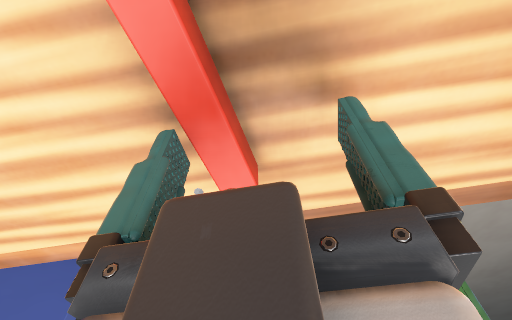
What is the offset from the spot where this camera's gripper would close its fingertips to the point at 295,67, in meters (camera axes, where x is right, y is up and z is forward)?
(0.024, 0.041, 0.004)

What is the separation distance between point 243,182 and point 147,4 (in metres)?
0.12

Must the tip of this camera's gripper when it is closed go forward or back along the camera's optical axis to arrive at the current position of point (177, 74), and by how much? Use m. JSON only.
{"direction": "back", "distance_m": 0.023}

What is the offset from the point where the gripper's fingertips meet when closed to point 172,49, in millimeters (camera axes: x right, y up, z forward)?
(-42, 38, -31)

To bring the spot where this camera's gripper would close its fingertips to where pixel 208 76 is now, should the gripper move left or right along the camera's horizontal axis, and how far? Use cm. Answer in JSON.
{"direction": "left", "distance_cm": 2.6}

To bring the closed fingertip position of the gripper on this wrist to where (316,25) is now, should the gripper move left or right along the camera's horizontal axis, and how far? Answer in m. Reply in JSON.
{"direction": "right", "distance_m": 0.033}

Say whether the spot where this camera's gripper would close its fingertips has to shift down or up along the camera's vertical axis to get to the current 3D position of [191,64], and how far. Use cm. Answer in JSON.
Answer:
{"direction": "up", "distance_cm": 3.2}

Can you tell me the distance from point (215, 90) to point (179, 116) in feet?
0.09

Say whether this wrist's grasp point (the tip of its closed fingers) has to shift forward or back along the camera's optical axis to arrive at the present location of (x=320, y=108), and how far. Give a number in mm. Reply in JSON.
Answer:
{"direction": "forward", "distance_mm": 22}

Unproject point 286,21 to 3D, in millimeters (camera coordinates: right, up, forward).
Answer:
(17, 77, 145)

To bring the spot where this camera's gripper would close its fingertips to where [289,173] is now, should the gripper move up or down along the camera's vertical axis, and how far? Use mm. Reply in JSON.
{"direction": "down", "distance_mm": 27}

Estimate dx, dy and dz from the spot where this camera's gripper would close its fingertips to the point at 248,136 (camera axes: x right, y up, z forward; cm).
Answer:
(-0.7, 0.1, 3.5)

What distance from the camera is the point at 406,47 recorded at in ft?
0.51

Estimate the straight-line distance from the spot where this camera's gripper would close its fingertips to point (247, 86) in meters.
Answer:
0.03

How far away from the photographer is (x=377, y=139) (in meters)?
0.11

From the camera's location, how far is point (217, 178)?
0.18 metres

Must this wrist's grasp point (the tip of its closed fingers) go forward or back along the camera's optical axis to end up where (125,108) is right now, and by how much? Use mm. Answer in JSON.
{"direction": "forward", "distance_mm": 19}

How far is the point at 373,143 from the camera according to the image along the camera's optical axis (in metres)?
0.11

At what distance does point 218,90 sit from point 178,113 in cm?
2.6

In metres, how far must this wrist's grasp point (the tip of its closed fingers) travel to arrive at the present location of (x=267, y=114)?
0.03
